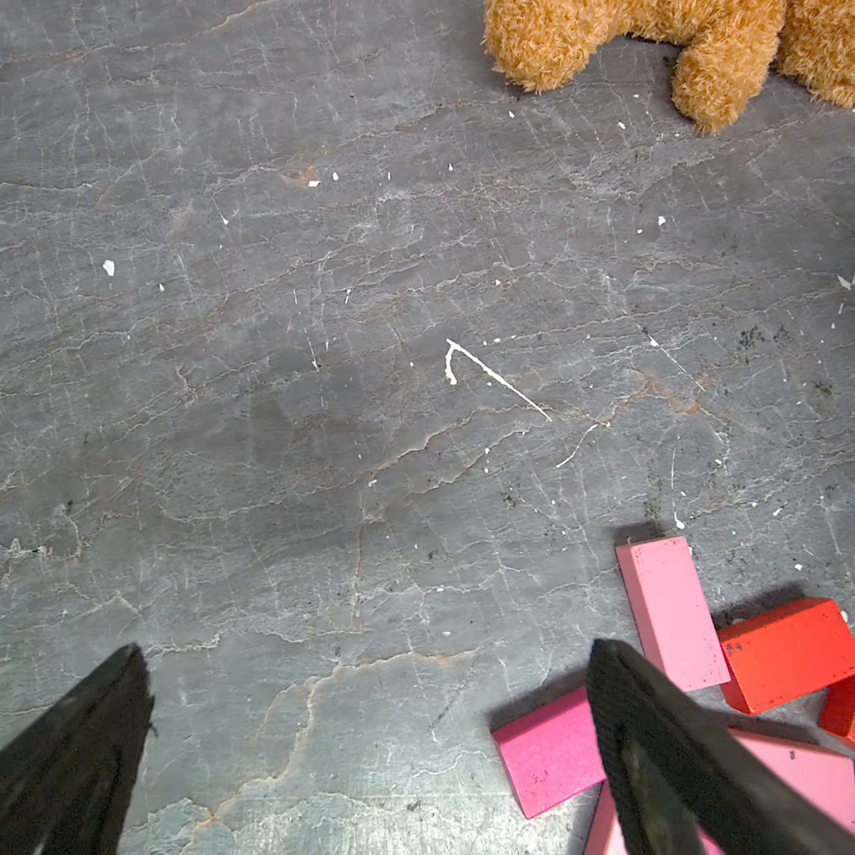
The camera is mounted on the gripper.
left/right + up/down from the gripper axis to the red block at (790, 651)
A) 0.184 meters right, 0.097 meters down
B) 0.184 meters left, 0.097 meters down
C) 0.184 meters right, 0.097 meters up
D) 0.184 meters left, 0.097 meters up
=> A
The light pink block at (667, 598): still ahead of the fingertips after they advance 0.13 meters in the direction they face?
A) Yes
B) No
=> B
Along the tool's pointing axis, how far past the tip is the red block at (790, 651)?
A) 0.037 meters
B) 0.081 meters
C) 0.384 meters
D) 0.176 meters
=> B
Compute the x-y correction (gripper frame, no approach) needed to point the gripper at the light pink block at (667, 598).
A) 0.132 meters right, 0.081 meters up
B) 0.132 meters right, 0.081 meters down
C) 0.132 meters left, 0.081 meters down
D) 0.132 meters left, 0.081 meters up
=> B
